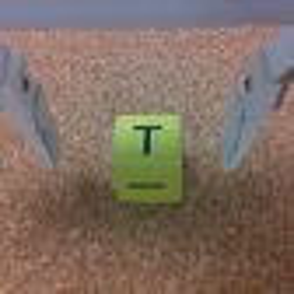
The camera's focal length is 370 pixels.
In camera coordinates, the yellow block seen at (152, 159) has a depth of 17 centimetres.
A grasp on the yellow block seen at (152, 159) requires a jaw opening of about 3 centimetres.
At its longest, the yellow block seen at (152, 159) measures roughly 4 centimetres.
